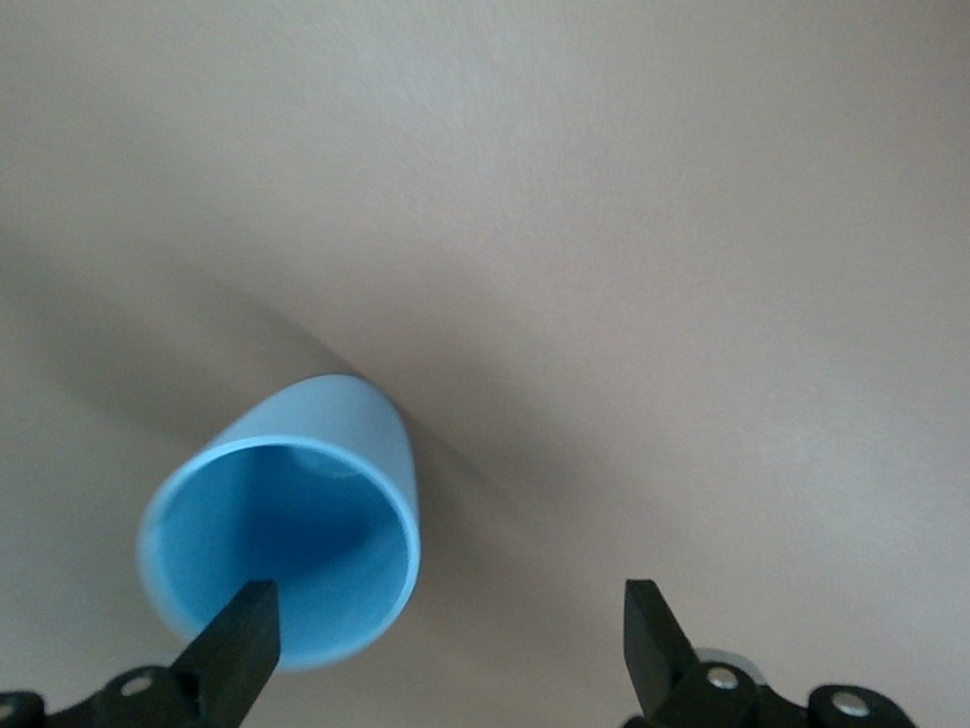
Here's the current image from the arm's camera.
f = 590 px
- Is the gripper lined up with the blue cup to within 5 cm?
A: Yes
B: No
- B
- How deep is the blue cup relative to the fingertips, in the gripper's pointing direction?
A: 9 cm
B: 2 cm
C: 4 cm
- A
